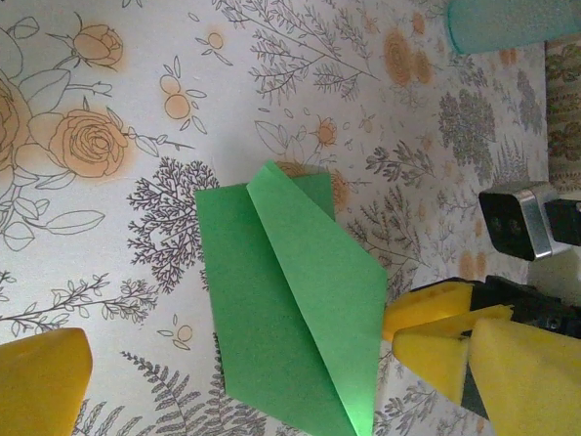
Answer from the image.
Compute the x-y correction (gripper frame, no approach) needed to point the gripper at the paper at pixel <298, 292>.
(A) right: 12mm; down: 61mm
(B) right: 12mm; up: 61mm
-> (A) right: 12mm; down: 61mm
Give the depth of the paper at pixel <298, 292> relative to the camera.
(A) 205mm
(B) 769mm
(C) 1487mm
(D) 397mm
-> (A) 205mm
